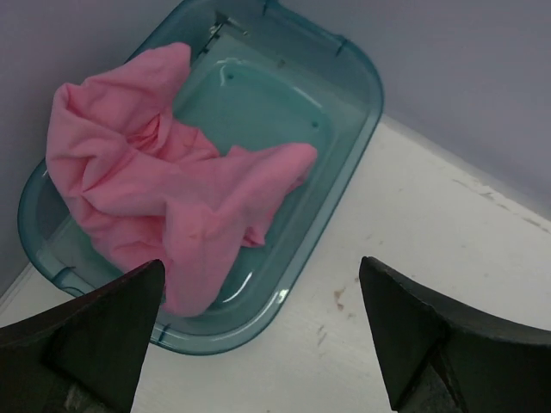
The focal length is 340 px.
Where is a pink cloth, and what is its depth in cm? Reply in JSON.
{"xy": [151, 191], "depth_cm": 29.0}
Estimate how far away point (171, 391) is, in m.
0.335
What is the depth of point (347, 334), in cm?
37.4
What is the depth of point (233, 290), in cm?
36.9
